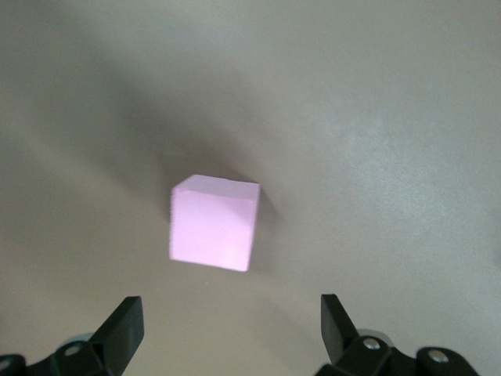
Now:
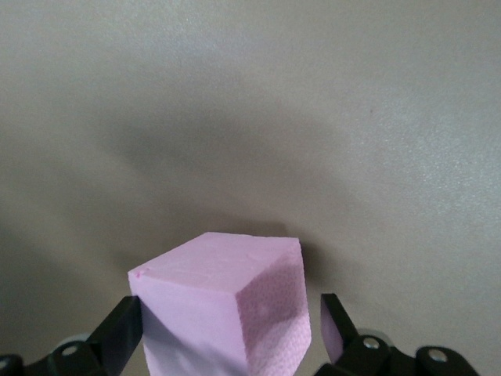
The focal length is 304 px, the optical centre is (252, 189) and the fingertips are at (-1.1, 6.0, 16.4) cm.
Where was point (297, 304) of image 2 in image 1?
[251, 223]
